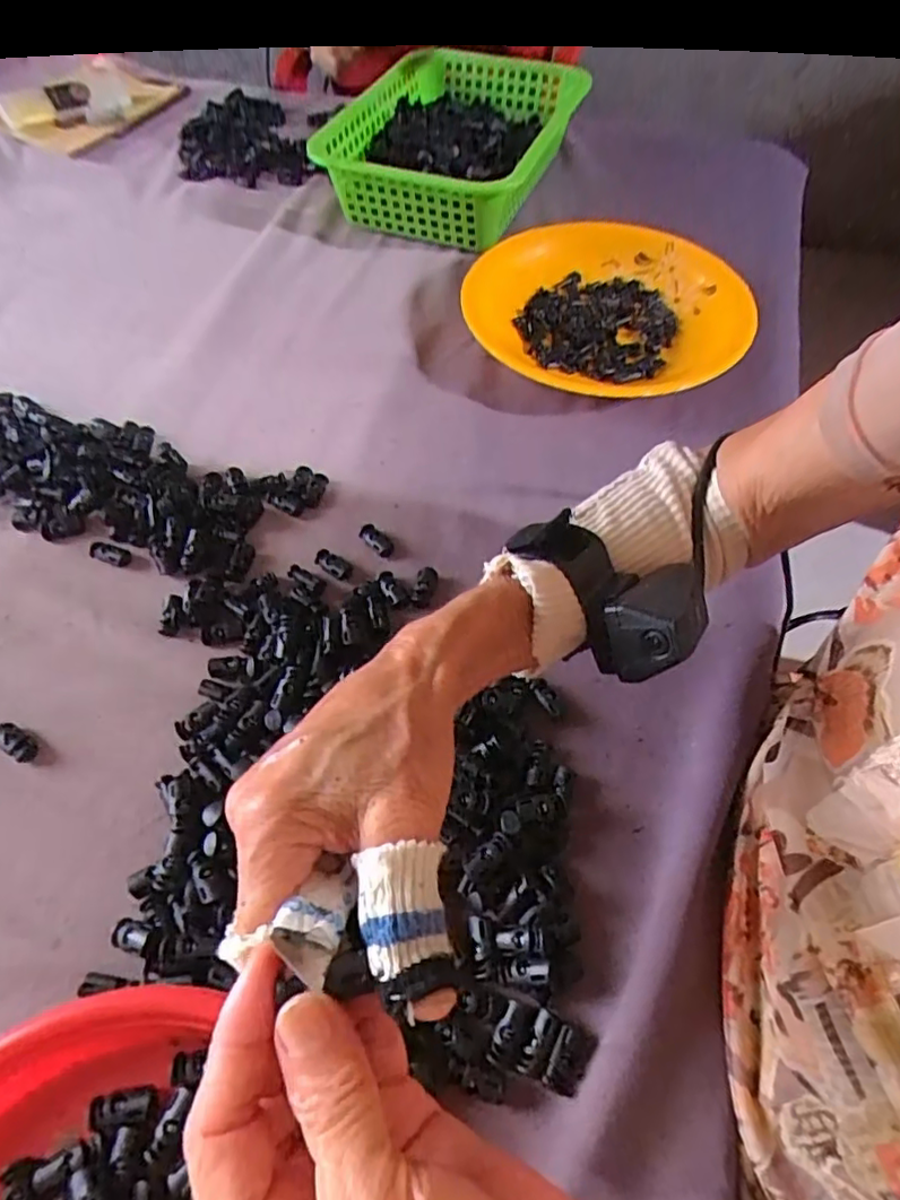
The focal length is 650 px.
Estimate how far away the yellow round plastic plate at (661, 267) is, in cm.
58.8
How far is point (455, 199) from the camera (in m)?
0.690
